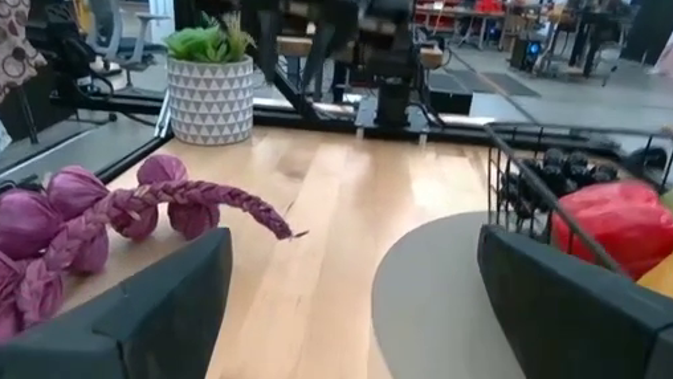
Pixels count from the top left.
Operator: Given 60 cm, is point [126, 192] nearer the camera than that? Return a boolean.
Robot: True
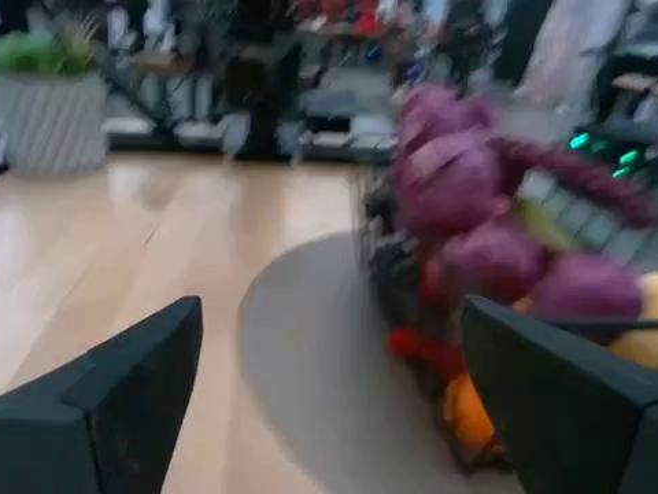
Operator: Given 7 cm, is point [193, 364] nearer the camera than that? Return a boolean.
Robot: False
